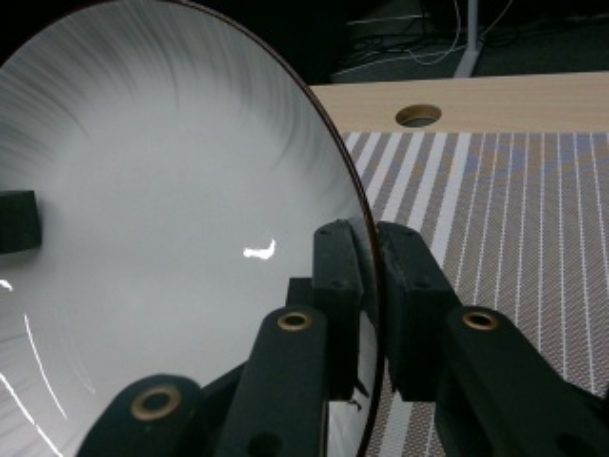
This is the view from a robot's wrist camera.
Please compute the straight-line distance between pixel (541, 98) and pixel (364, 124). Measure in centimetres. 18.5 centimetres.
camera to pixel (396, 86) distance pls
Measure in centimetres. 50.4 centimetres.
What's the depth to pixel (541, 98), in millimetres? 414 millimetres.
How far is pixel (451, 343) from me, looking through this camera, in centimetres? 6.5 centimetres.
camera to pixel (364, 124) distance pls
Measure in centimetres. 45.7 centimetres.
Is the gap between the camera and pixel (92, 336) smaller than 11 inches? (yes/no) Yes.
